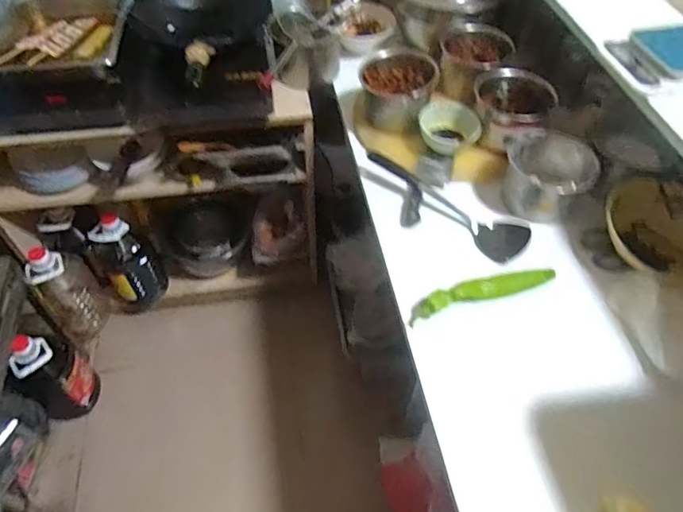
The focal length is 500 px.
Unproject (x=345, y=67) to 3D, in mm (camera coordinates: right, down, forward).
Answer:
(9, -450, 1205)

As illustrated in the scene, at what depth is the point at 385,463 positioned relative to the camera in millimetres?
1256

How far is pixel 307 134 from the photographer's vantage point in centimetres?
114.4

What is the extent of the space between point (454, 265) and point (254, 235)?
0.747 meters

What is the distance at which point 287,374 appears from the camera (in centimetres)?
149.4

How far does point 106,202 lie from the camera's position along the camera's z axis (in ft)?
4.079

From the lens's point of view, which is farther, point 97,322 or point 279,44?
point 97,322

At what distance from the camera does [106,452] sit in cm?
133.5

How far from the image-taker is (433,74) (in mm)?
966

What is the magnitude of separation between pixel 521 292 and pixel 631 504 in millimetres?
318

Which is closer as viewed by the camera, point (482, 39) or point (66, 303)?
point (482, 39)

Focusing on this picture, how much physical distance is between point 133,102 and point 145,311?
673mm

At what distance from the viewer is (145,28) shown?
41.35 inches

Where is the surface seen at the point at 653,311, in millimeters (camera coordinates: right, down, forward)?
(464, 82, 752)

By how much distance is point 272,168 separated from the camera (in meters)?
1.144

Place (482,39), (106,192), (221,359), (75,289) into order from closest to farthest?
(482,39), (106,192), (75,289), (221,359)

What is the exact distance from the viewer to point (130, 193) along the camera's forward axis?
1.197 meters

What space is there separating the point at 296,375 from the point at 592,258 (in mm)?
899

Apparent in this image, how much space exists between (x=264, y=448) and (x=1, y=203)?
35.16 inches

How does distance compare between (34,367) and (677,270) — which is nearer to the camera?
(677,270)

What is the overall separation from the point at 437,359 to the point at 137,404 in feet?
3.317

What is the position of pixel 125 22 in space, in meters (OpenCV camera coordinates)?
(-0.445, -0.479, 1.037)

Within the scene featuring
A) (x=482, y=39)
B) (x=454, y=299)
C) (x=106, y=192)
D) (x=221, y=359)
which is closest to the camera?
(x=454, y=299)
